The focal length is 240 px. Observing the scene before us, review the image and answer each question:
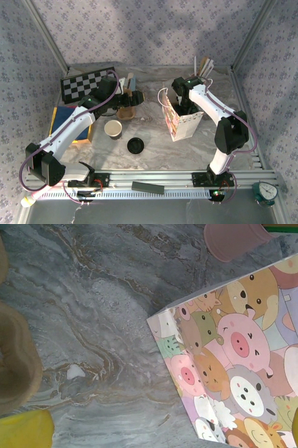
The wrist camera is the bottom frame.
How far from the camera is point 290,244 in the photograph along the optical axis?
67.6 centimetres

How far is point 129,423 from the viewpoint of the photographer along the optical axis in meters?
0.328

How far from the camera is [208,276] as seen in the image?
455 millimetres

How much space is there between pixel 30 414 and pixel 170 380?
298mm

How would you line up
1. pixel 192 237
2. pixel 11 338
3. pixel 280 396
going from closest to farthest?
pixel 280 396, pixel 11 338, pixel 192 237

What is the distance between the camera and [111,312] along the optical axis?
34.2cm

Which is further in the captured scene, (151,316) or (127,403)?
(151,316)

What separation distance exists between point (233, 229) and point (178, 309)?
0.221 meters

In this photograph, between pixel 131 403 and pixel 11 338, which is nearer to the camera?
pixel 11 338

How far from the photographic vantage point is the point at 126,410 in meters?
0.330

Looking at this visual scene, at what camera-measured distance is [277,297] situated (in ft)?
0.619

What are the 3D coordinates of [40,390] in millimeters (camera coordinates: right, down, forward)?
(-123, 61, 282)

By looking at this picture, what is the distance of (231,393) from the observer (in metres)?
0.276

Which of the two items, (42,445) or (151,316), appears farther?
(151,316)

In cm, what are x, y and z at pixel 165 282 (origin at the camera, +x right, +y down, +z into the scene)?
(2.9, -9.0, 40.0)

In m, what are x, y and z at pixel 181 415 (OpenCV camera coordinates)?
(0.051, 0.123, 0.373)

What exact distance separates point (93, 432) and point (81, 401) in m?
0.041

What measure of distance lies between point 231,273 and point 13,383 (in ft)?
1.426

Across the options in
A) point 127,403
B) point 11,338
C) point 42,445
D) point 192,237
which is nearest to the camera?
point 42,445

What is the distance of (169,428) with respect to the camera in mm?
358

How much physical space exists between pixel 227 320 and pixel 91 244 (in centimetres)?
22.2

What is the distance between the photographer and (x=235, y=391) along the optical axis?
270mm

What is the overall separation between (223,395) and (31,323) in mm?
245
